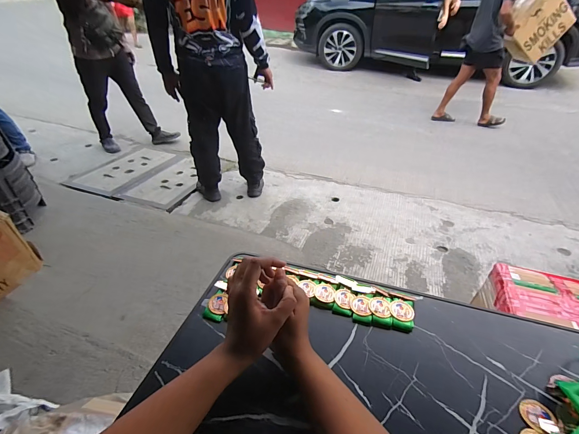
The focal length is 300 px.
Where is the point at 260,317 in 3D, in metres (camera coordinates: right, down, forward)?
(-0.036, 0.127, 0.382)

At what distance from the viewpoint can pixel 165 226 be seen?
1.756 meters

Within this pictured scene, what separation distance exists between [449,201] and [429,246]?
0.618 meters

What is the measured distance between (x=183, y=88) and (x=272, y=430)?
68.77 inches

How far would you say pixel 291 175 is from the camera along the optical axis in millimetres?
2450

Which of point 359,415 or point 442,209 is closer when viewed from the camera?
point 359,415

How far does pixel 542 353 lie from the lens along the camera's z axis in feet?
1.445

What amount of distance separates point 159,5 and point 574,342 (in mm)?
1863

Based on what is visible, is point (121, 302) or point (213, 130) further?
point (213, 130)

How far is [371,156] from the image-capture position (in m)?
2.722

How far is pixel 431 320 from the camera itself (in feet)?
1.575

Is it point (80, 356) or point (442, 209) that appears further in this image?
point (442, 209)

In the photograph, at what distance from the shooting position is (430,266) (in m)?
1.639

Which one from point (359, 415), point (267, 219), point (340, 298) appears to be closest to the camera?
point (359, 415)

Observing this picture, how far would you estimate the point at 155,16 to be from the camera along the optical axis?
1.458m

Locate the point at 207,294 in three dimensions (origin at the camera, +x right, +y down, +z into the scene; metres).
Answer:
(-0.142, 0.135, 0.524)

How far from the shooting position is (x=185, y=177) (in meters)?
2.366

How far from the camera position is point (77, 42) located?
2107 mm

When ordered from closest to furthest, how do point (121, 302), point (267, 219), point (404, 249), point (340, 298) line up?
point (340, 298) → point (121, 302) → point (404, 249) → point (267, 219)

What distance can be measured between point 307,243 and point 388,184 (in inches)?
37.96

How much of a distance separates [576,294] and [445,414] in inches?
35.61

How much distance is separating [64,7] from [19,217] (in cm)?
139.7

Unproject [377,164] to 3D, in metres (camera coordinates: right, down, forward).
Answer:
(0.756, -0.452, 2.601)
